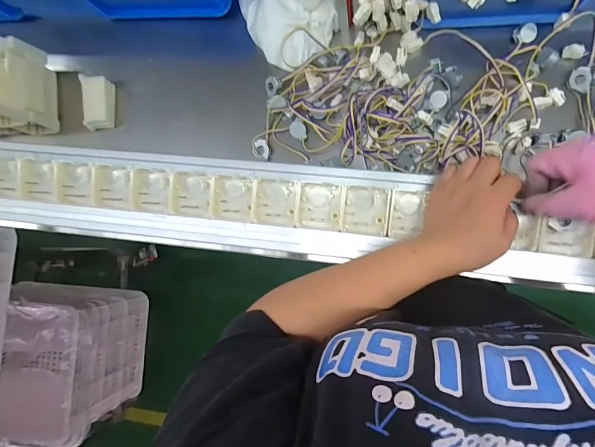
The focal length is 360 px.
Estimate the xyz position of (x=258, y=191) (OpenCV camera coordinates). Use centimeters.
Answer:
(-4.3, -3.7, 41.1)

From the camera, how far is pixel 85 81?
1.929 feet

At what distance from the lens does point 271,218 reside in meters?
0.413

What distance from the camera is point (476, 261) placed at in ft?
1.058

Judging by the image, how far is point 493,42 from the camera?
0.513 metres

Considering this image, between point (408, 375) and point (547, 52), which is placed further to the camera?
point (547, 52)

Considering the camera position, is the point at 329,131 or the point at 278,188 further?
the point at 329,131

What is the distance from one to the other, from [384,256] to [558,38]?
0.432 metres

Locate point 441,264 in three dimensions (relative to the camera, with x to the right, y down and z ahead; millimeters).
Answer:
(135, 38, 325)

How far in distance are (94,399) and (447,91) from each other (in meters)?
1.230

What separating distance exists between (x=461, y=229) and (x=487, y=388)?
15.1 centimetres

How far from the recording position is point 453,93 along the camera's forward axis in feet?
1.632

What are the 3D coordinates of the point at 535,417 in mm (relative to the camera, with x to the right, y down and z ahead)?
(139, 113, 198)

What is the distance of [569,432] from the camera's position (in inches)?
7.46

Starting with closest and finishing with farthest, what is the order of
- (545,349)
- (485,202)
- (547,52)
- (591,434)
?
1. (591,434)
2. (545,349)
3. (485,202)
4. (547,52)

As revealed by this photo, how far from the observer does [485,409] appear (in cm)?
20.4

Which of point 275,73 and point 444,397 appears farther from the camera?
point 275,73

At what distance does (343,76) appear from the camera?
52.5cm

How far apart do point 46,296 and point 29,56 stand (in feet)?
2.521

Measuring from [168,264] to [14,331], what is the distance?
50.3 cm

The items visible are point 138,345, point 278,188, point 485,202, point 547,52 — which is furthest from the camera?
point 138,345

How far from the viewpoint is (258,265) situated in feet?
5.955

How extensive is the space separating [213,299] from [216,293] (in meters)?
0.027
